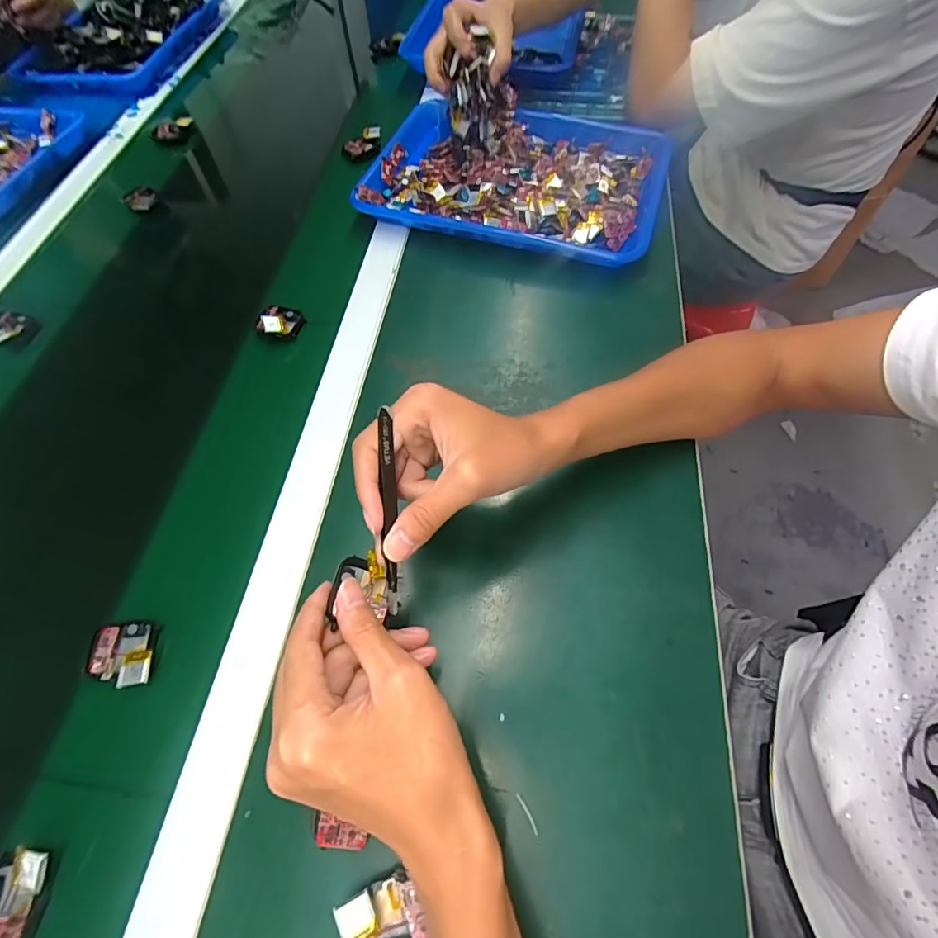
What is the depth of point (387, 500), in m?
0.28
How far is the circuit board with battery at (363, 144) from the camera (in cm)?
65.0
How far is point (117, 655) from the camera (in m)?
0.33
